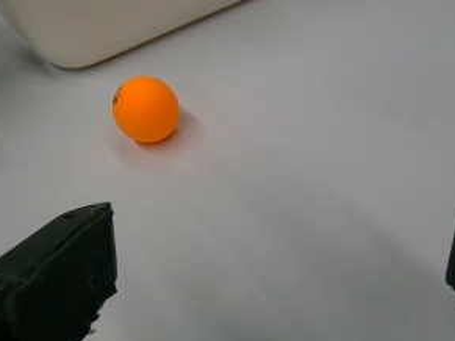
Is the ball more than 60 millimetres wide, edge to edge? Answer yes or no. No
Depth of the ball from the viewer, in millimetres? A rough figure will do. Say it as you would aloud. One hundred ninety-seven millimetres
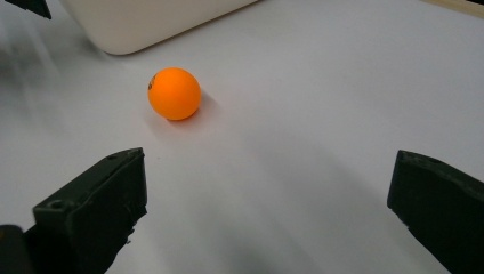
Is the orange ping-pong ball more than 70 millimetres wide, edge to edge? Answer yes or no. No
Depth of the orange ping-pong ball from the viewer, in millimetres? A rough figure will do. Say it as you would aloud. One hundred seventy-nine millimetres
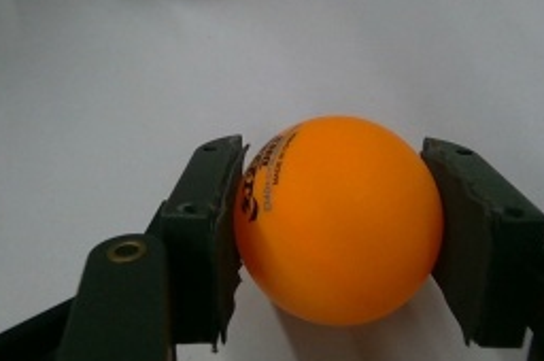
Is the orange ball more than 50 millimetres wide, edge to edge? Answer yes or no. No
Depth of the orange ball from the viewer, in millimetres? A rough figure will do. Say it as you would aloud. Sixty-four millimetres
